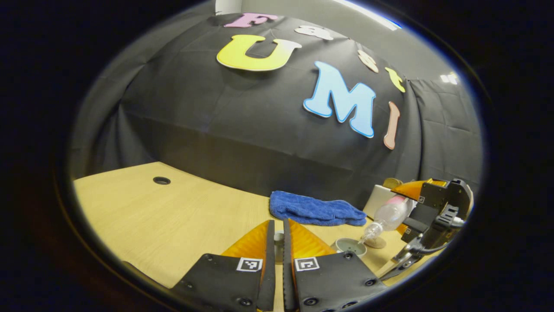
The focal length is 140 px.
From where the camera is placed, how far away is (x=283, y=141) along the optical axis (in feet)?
1.586

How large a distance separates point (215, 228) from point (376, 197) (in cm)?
62.7

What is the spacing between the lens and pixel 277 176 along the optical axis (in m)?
0.494

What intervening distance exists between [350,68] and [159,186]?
975mm

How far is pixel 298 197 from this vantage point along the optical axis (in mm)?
475

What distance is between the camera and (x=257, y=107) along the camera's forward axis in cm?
45.7

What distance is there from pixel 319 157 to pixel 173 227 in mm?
504

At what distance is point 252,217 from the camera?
12.10 inches

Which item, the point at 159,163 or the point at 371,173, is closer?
the point at 159,163

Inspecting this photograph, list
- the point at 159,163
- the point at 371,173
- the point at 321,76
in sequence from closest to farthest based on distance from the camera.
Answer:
the point at 159,163, the point at 321,76, the point at 371,173

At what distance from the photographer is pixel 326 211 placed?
1.299ft

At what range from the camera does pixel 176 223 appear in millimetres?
172

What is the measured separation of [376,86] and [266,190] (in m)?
0.855

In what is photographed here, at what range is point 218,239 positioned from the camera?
0.184 meters

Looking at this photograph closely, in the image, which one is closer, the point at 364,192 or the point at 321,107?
the point at 321,107

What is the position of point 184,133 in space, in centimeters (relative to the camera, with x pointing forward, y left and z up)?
(42.7, 34.9, 11.1)

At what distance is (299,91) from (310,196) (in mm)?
469

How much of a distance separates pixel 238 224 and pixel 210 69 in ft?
2.059

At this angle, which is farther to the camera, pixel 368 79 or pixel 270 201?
pixel 368 79

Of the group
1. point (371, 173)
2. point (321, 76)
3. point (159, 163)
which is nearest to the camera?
point (159, 163)

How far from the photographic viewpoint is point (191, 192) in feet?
1.059

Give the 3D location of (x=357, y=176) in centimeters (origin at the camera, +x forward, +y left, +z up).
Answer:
(53.9, -35.7, -8.5)

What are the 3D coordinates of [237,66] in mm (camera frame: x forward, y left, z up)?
(413, 157, 421)
